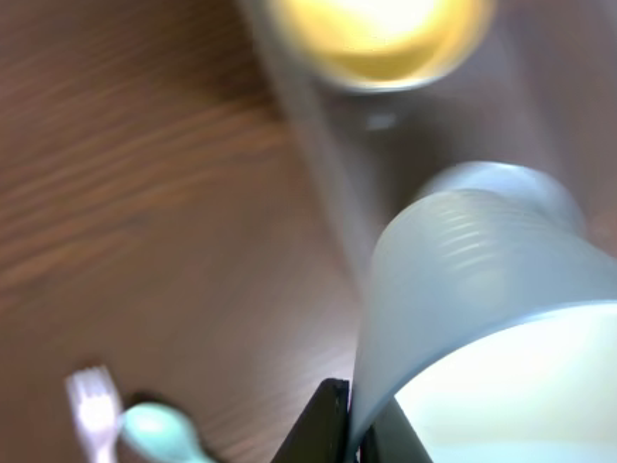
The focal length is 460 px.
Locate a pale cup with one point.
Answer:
(555,338)

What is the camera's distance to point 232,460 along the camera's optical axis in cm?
33.0

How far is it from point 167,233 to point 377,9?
8.01 inches

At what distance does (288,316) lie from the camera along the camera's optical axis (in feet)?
1.08

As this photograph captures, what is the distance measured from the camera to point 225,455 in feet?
1.08

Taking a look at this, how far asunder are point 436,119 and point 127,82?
0.713 feet

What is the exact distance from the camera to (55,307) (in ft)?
1.07

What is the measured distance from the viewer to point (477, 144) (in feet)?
1.08

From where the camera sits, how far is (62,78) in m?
0.33

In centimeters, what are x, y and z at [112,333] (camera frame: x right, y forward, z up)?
(-13.5, 32.8, -7.1)

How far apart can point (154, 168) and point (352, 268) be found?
0.506 ft

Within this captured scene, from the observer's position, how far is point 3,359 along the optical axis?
0.33 m

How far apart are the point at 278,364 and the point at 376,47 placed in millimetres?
226

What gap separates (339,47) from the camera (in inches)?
11.71

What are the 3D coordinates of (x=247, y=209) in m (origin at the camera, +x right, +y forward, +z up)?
(-0.042, 0.328, 0.015)
